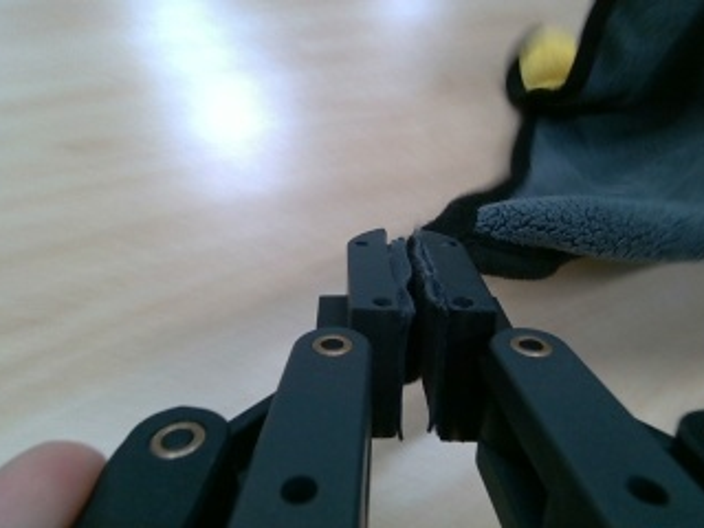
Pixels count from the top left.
Tell me the distance from the viewpoint to pixel (348, 350). ~0.075 meters
How far away from the viewer does pixel (45, 210) sit? ~0.203 meters
Which one is closer up, pixel (115, 111) or pixel (401, 56)? pixel (115, 111)
